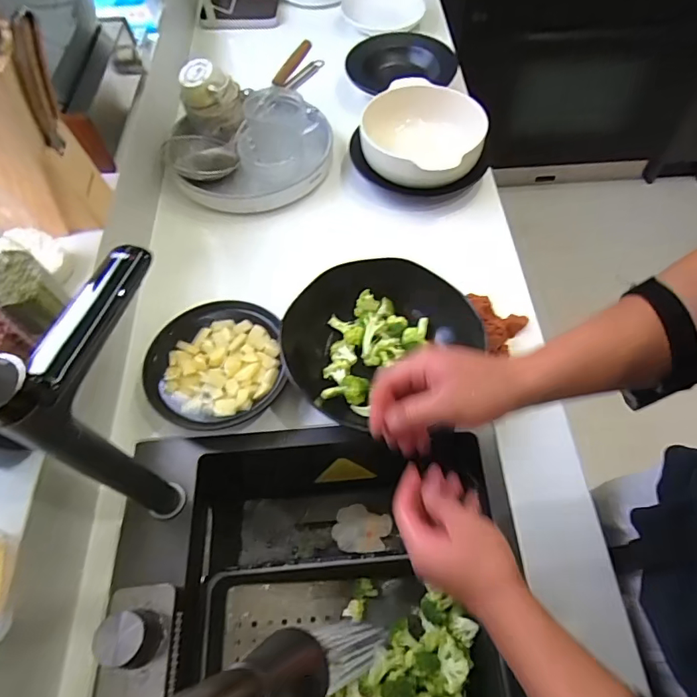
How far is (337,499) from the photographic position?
2.566 ft

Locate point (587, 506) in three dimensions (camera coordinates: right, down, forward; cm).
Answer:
(29.2, 19.3, 55.5)

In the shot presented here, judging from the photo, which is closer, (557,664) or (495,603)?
(557,664)

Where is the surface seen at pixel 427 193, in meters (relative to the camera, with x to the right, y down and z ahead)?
(0.137, -0.262, 0.800)

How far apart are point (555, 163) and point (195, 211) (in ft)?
5.298

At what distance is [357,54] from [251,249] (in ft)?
1.639

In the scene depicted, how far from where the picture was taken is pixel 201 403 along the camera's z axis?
0.624 metres

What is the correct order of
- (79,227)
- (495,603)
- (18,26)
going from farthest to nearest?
(79,227), (18,26), (495,603)

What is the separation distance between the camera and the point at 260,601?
608mm

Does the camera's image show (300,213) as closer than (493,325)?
No

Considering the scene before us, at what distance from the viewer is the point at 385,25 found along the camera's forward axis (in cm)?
117.8

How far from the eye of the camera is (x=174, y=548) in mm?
592

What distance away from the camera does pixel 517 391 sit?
373 mm

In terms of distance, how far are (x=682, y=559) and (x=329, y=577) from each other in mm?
409

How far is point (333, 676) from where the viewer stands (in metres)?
0.561

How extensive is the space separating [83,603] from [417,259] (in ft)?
2.249

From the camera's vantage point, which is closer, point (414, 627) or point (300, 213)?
point (414, 627)

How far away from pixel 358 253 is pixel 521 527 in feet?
1.750

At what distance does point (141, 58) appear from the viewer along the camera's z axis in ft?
2.619

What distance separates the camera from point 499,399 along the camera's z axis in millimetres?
374

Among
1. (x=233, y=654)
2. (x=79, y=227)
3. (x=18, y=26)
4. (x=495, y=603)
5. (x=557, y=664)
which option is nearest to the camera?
(x=557, y=664)

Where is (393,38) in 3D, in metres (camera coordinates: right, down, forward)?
(0.102, -0.670, 1.034)

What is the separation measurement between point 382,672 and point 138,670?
0.892ft
